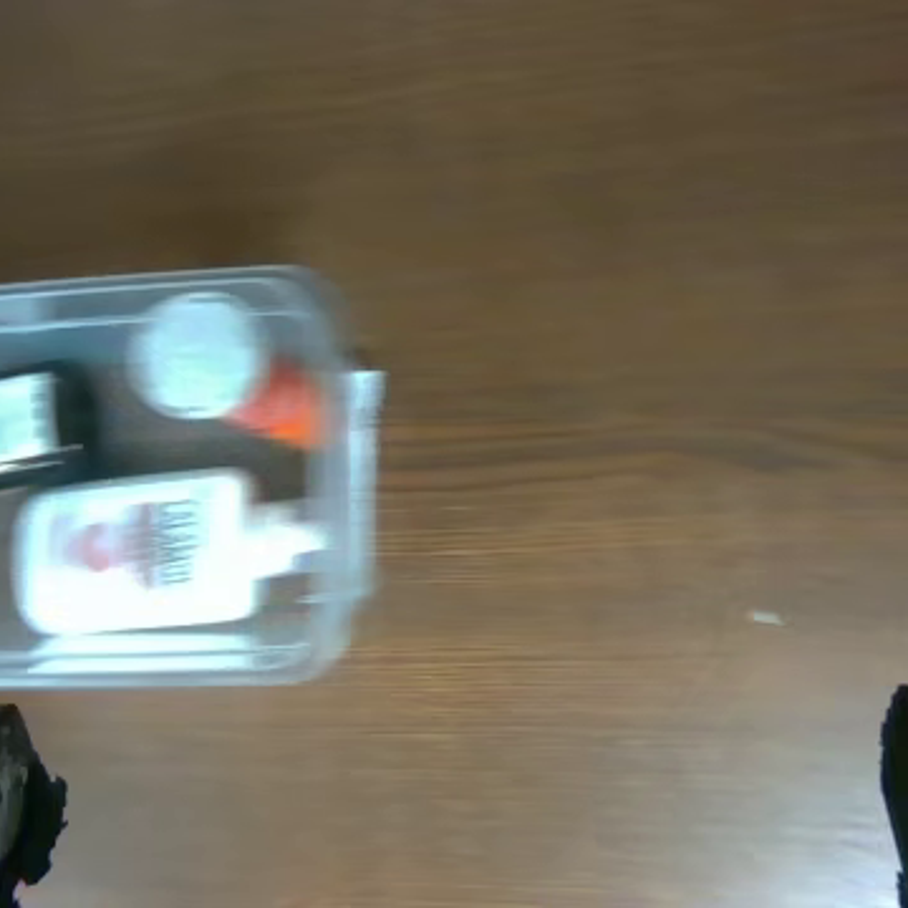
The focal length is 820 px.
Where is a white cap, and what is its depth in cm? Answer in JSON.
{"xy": [197, 349], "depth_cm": 22.2}
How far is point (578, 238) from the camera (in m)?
0.35
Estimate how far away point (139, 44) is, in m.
0.39
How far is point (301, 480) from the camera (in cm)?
35.9
